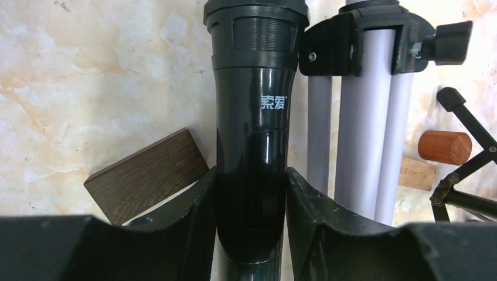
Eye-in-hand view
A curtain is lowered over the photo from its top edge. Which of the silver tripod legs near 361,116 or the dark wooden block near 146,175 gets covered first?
the silver tripod legs
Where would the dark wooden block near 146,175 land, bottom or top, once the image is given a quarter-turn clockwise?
top
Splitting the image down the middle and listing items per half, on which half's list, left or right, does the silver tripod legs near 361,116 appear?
right
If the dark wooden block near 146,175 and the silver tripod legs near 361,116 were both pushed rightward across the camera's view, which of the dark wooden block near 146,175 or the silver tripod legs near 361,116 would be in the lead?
the silver tripod legs
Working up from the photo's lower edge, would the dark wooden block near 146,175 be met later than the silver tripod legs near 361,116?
no
